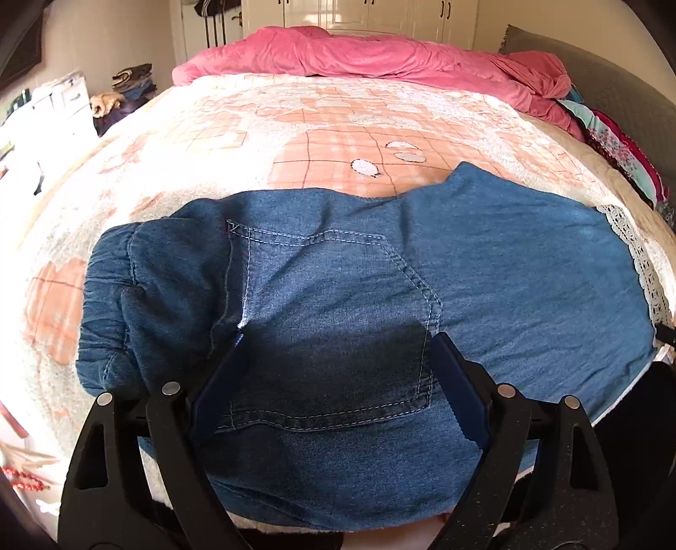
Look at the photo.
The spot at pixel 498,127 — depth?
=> That's 15.2 in.
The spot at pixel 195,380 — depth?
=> That's 2.7 in.
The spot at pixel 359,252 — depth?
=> That's 5.5 in.
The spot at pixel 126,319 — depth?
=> That's 3.1 in.
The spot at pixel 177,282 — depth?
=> That's 3.8 in.
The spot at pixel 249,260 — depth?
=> That's 5.0 in.
